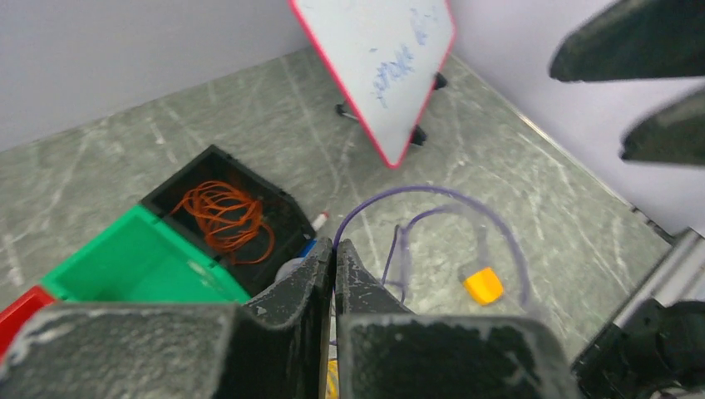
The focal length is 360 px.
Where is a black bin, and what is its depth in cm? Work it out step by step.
Location: (214, 165)
Edges: (180, 170), (288, 259)
Size in pixels = sqrt((288 - 180)^2 + (259 - 170)^2) = 140 px
Physical size ≈ 17.6 cm
Distance from the camera = focal length * physical size / size in pixels = 360 * 17.6 / 140 = 45.3 cm
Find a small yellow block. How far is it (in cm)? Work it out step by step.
Location: (483, 284)
Edges: (475, 273), (494, 300)
Size in pixels = sqrt((494 - 475)^2 + (300 - 273)^2) = 33 px
Physical size ≈ 4.3 cm
Distance from the camera = focal length * physical size / size in pixels = 360 * 4.3 / 33 = 46.9 cm
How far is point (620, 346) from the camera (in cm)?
47.8
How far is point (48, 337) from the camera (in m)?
0.032
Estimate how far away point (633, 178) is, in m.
0.652
